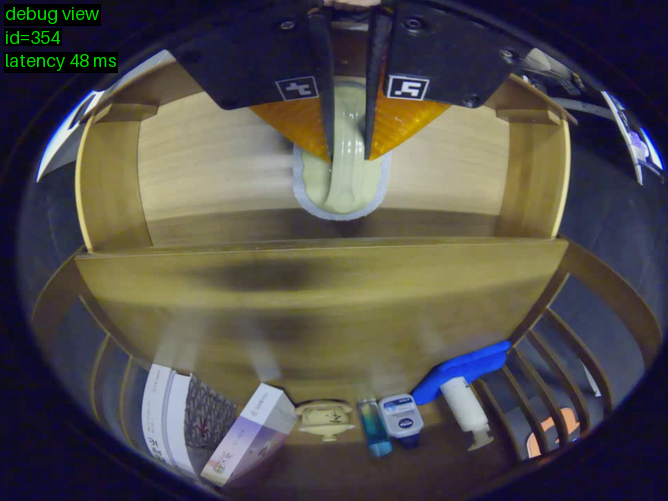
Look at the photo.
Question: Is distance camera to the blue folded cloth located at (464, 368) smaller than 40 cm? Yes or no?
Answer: Yes

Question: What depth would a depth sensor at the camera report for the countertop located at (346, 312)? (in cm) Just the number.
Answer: 14.8

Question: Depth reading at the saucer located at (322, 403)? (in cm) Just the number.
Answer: 25.2

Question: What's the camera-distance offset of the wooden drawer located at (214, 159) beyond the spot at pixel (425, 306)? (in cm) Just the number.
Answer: 3.2

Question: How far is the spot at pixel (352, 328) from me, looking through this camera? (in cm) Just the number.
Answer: 16.0

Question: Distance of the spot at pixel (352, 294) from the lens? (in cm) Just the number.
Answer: 13.8

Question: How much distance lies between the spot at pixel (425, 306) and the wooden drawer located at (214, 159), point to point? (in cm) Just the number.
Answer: 25.0

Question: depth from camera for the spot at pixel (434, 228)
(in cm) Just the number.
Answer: 25.6

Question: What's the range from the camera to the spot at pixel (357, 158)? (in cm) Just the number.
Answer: 12.4

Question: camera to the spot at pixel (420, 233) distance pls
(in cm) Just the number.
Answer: 25.7

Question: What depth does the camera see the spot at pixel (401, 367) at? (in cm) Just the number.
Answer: 21.8

